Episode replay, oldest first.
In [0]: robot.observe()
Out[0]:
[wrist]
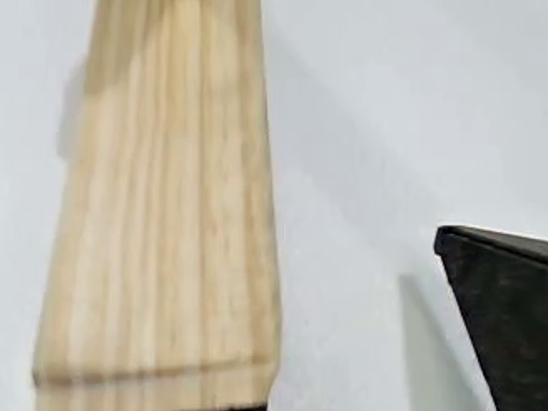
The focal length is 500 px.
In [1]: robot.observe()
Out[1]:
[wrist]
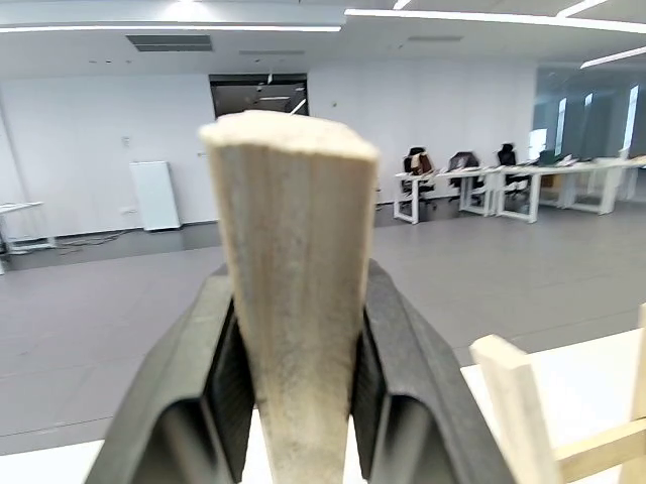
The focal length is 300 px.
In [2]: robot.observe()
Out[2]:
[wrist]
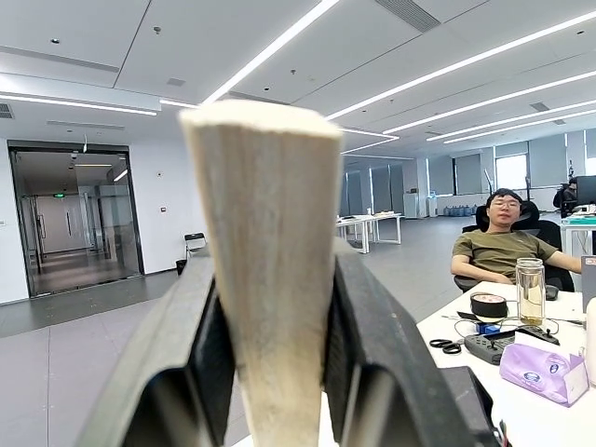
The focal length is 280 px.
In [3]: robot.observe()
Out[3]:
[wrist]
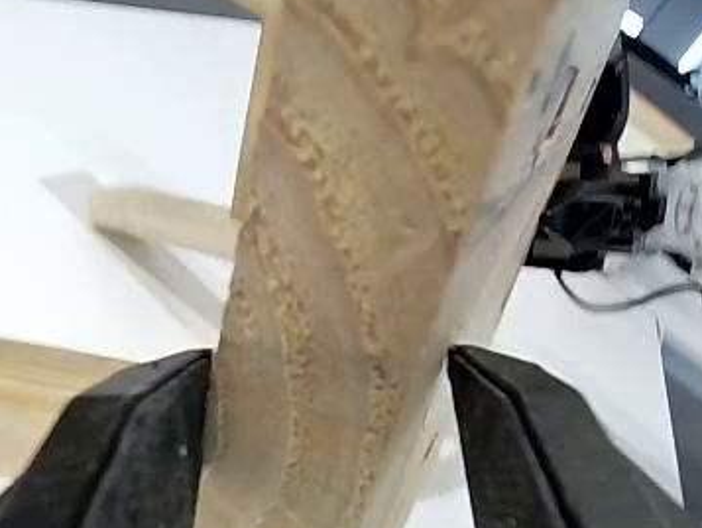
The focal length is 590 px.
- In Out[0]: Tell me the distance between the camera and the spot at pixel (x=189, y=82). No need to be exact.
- Around 10 cm
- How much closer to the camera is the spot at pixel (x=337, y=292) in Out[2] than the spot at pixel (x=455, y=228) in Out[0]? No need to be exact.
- 3 cm
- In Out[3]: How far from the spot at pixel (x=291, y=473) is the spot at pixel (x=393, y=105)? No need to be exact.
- Around 6 cm
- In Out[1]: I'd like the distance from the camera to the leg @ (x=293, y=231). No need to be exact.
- Around 5 cm
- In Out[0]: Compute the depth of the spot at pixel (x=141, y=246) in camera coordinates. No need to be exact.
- Around 7 cm
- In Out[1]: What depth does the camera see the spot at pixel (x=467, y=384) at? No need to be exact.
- Around 5 cm
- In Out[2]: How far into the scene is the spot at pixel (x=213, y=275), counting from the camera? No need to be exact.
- Around 7 cm
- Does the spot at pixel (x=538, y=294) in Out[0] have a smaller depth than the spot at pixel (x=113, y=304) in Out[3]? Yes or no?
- Yes
